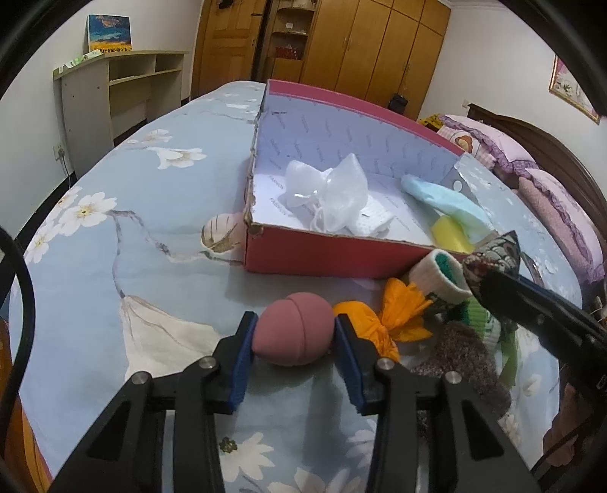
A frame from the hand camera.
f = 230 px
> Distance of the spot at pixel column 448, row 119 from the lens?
115.7 centimeters
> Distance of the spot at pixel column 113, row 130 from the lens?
112.2 centimeters
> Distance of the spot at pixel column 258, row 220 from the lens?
18.7 centimeters
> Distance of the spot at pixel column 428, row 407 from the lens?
6.2 centimeters
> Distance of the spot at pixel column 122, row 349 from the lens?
9.6 centimeters
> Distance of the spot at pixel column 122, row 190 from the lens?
16.8 centimeters
